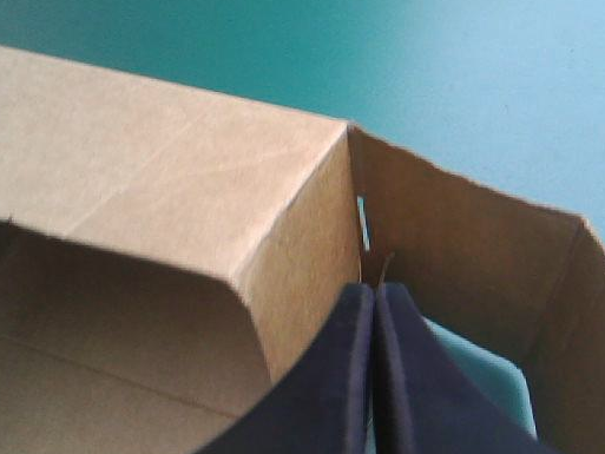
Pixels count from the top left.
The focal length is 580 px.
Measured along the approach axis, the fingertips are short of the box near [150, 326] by 0.234m.
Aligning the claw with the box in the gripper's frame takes 0.149m left and 0.167m down.
